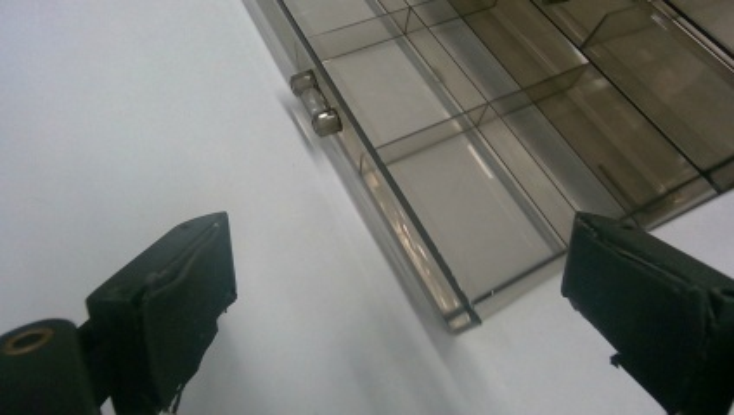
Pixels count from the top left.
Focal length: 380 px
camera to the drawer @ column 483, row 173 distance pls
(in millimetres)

Approx. 182 millimetres.

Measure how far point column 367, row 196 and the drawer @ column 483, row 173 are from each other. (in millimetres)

Approx. 58 millimetres.

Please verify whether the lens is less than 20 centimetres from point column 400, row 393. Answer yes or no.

Yes.

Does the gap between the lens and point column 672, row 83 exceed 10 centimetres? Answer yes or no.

Yes.

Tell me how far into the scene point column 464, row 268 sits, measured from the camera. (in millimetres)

Approx. 161 millimetres.

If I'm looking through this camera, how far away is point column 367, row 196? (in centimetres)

Approx. 17.2 centimetres.

